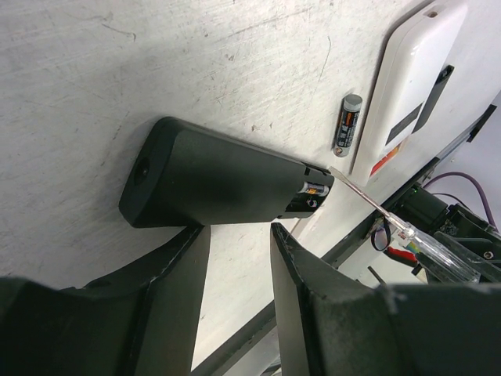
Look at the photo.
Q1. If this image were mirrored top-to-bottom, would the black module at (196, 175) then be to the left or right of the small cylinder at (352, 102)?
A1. left

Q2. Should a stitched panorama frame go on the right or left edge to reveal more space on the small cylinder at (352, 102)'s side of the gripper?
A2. right

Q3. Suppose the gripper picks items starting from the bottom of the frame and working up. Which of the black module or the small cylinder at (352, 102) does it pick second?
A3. the small cylinder

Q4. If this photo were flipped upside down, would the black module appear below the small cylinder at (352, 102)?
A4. no

